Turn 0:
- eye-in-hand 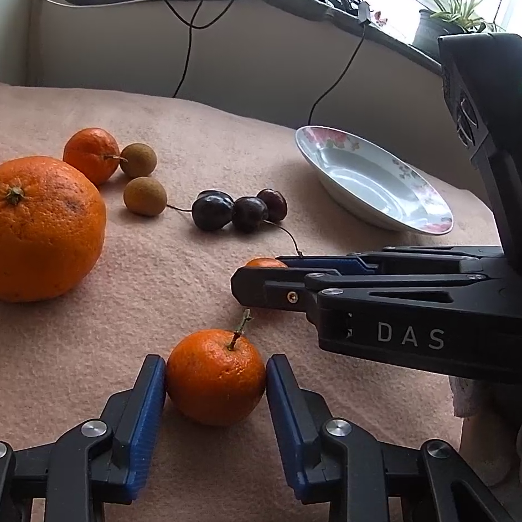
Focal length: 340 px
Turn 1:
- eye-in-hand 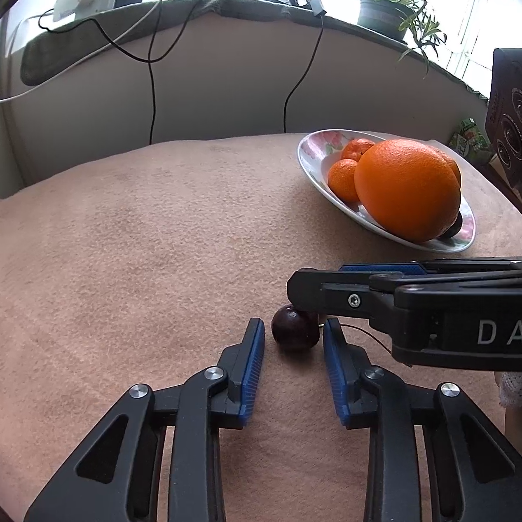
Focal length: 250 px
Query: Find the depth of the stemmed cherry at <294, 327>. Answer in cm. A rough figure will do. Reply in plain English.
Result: From the lens, the stemmed cherry at <294, 327> is about 12 cm away.
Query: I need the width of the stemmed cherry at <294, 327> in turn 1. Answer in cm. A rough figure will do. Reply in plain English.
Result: The stemmed cherry at <294, 327> in turn 1 measures 2 cm across.
